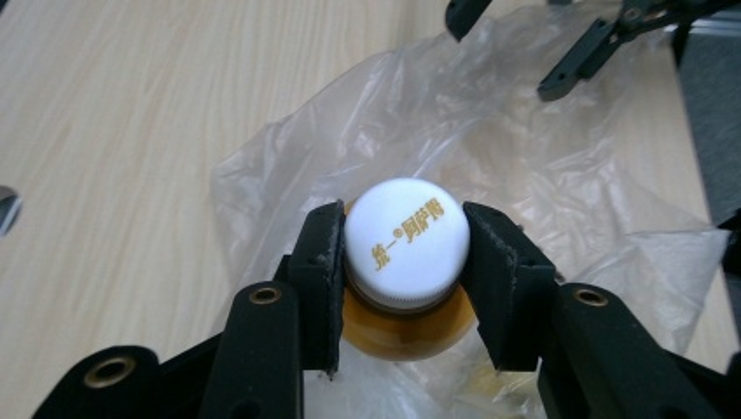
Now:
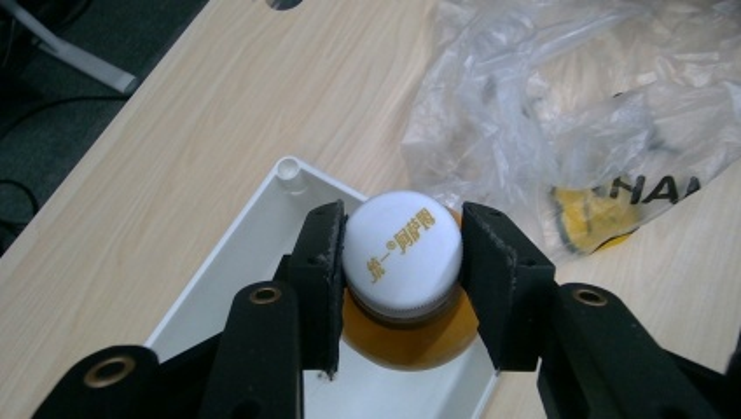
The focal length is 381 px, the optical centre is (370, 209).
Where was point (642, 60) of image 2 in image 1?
[512, 183]
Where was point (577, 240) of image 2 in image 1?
out of view
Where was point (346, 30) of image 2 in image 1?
[97, 253]
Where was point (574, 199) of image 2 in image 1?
out of view
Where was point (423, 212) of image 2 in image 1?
moved
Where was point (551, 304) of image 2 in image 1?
on the gripper
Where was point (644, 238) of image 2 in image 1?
out of view
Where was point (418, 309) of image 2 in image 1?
moved
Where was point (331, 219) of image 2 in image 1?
on the gripper
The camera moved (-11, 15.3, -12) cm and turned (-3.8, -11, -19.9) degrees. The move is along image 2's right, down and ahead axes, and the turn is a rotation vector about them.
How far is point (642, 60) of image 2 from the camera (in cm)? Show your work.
In image 1: (512, 183)
Lens distortion: small
Corrected for the turn = (512, 183) rotated by (3.8, 11, 19.9) degrees = (607, 223)
Disparity in y = 223 − 60 = 163 px
Pixels from centre = 223 − 209 = 14 px
Depth = (focal length × move down − pixels from centre × move ahead) ÷ disparity = (381 × 15.3 − 14 × (-12)) ÷ 163 = (5829.3 − (-168)) ÷ 163 = 5997.3 ÷ 163 = 36.8 cm
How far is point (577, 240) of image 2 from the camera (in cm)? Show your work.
In image 1: out of view, so can't triangulate
Depth by eye ≈ 31.5 cm
